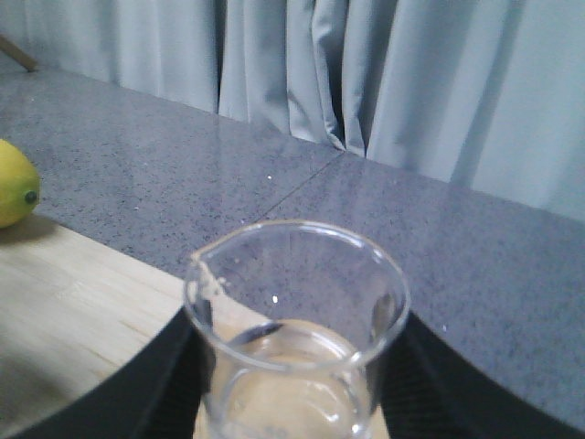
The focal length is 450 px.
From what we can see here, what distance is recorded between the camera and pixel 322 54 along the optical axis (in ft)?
1.726

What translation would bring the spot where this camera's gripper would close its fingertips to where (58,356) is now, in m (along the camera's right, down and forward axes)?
(-0.120, 0.042, 0.111)

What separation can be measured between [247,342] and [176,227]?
272 mm

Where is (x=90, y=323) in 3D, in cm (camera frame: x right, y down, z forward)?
(-11.4, 6.3, 25.0)

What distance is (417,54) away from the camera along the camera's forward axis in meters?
0.500

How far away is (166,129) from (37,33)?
1.181 ft

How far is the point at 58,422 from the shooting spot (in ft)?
0.216

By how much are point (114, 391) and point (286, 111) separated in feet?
1.873

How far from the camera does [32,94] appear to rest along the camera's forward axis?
0.630 metres

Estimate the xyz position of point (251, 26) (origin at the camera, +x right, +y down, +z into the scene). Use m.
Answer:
(-0.055, -0.229, 0.564)

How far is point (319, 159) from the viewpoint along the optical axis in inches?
21.81

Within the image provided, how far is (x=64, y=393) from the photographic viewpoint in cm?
21.1

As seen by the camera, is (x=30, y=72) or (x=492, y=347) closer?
(x=492, y=347)

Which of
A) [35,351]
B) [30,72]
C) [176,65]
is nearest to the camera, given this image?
[35,351]

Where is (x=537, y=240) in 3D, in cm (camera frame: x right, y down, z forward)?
(23.6, 2.9, 44.1)

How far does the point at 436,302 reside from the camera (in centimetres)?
33.5

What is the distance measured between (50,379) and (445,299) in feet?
0.856

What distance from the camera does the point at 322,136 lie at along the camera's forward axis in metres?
0.593

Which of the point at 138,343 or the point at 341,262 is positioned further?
the point at 138,343

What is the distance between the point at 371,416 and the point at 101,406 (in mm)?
62

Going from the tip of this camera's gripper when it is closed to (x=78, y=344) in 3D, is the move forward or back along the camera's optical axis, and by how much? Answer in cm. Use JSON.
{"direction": "forward", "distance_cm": 11.9}

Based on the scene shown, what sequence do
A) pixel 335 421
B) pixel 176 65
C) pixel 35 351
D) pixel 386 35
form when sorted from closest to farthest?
pixel 335 421 → pixel 35 351 → pixel 386 35 → pixel 176 65

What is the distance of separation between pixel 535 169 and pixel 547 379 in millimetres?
290

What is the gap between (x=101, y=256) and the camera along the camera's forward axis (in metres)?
0.301

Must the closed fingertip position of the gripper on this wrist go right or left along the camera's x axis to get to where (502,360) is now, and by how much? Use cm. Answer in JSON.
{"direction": "right", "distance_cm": 13.2}

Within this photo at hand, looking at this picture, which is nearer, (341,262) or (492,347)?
(341,262)

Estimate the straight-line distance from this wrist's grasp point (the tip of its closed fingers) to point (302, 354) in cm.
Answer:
1.3
